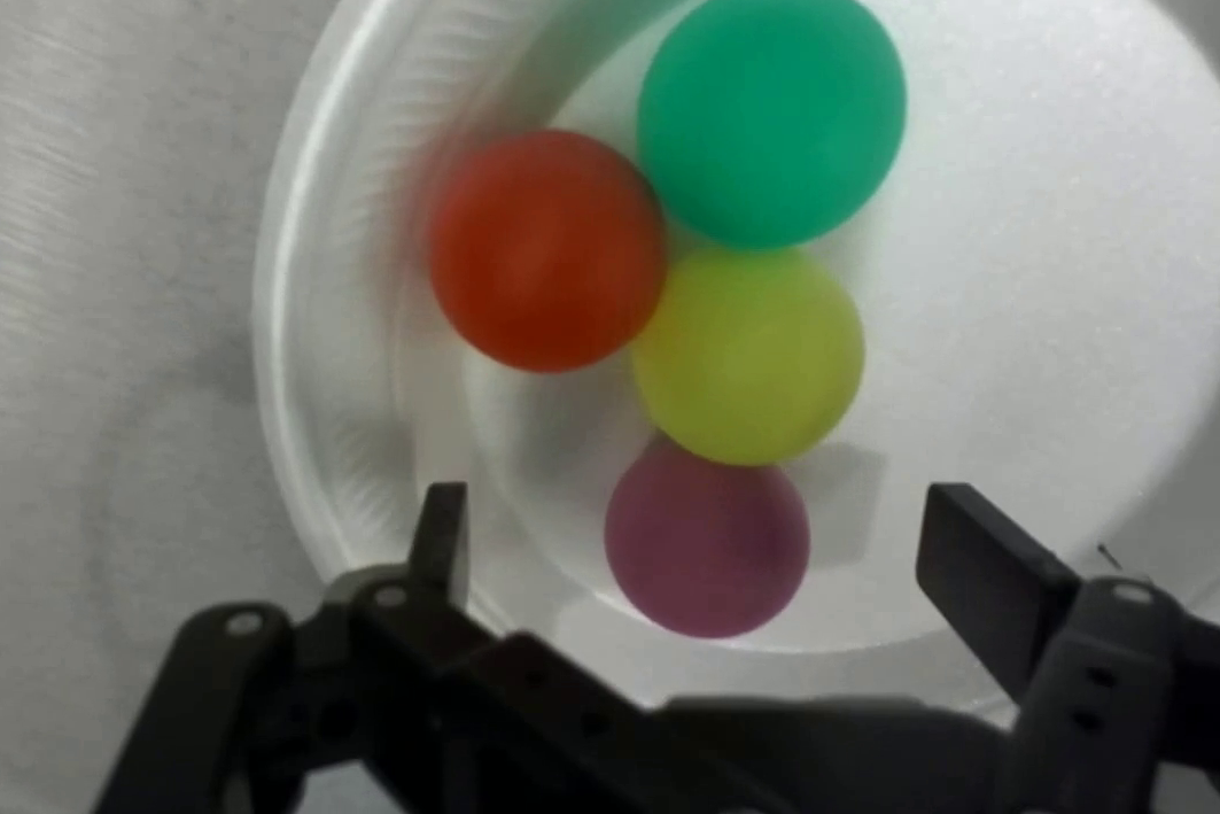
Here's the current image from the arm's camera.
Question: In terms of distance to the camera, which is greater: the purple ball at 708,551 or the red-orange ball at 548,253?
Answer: the purple ball

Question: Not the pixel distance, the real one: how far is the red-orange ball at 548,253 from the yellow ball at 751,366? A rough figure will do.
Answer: 4 centimeters

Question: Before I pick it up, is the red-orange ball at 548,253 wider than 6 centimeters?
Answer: no

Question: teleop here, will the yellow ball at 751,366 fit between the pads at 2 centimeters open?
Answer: no

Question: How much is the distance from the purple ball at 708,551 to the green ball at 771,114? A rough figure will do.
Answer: 8 centimeters

